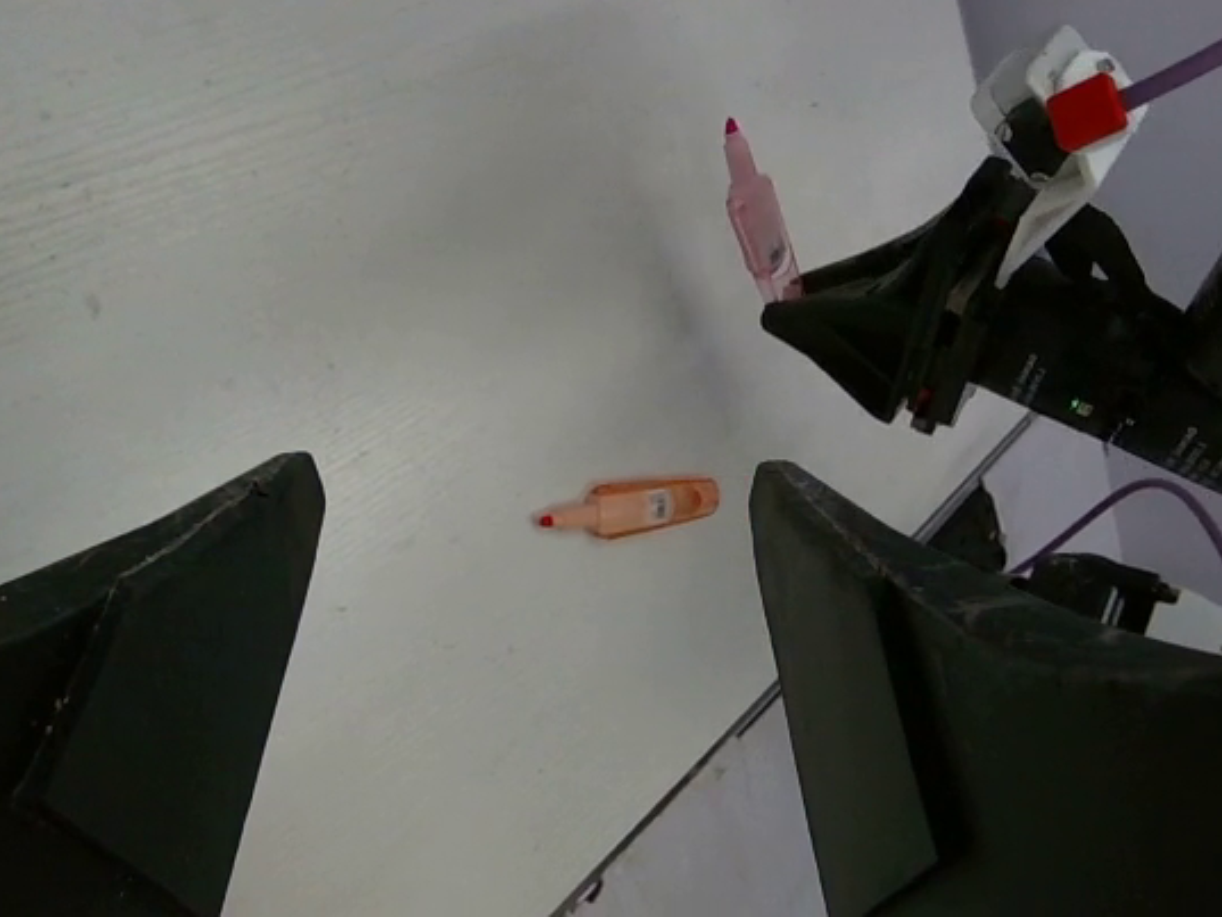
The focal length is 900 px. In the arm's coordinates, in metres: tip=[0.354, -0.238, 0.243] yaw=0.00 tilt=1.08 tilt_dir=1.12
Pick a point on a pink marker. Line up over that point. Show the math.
Pink marker: pixel (754, 210)
Going straight down, the gripper lands at: (167, 442)
Error right in the image ≈ 0.224 m
Error up in the image ≈ 0.101 m
Image right, in the arm's axes = (cos(yaw), sin(yaw)) = (cos(0.00), sin(0.00)) = (1.000, 0.000)
Image up, in the arm's axes = (-sin(yaw), cos(yaw)) = (0.000, 1.000)
Move = error right × image right + error up × image up = 0.224 × (1.000, 0.000) + 0.101 × (0.000, 1.000) = (0.224, 0.101) m
New position = tip + move = (0.354, -0.238) + (0.224, 0.101) = (0.578, -0.137) m
Distance to move = √(0.224² + 0.101²) = 0.246 m
Lined up already (within 0.02 m)? 0.246 ≥ 0.02, so no
